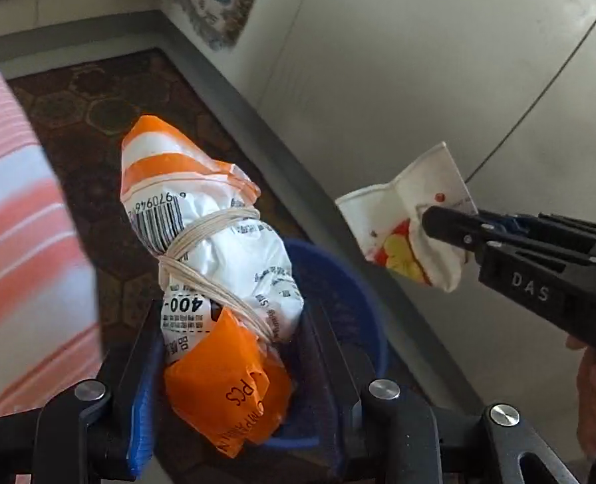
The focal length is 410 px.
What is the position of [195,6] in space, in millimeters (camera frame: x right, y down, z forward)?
(-212, -517, 769)

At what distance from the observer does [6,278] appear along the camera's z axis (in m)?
0.156

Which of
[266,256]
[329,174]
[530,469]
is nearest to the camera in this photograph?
[530,469]

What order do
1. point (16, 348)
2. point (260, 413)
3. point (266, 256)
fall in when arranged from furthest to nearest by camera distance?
point (16, 348) > point (266, 256) > point (260, 413)

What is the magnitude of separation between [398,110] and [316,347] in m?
0.564

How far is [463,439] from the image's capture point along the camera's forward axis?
0.070 meters

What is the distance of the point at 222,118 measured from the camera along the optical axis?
3.045 feet

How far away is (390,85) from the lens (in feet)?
1.937

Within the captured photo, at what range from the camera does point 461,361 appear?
602 millimetres

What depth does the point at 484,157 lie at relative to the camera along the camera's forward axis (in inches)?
19.23

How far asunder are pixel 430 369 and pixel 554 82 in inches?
19.12

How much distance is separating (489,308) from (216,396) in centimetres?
52.7

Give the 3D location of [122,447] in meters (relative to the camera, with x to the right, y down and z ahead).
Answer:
(-0.031, 0.039, 0.064)

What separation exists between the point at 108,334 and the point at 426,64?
628 mm

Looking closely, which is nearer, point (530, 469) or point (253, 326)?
point (530, 469)

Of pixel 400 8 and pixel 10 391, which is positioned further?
pixel 400 8

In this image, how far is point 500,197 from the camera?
48.0 centimetres

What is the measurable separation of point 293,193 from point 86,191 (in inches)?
16.98

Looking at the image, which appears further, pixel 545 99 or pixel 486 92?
pixel 486 92

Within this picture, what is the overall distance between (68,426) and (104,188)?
2.421 ft

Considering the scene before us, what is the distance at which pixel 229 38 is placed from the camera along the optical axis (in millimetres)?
784

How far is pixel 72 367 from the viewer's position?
0.154m

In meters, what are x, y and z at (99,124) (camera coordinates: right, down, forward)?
(-0.426, -0.253, 0.784)
